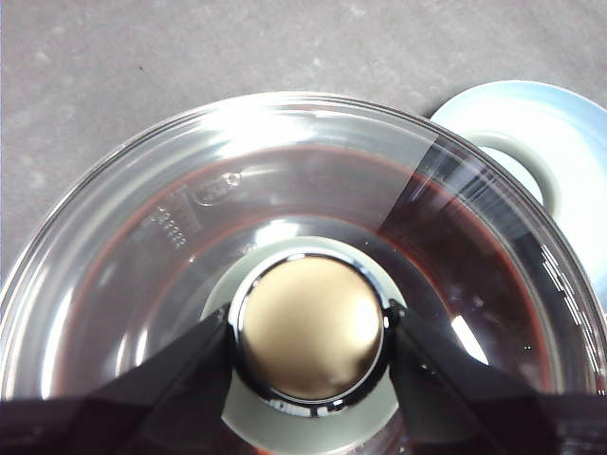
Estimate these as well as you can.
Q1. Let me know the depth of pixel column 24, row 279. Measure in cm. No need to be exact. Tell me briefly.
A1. The depth is 18 cm.

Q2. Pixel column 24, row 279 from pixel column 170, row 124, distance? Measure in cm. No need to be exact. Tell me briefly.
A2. Around 9 cm, point to point.

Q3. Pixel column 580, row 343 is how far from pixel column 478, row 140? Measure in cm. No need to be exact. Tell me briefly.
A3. ~23 cm

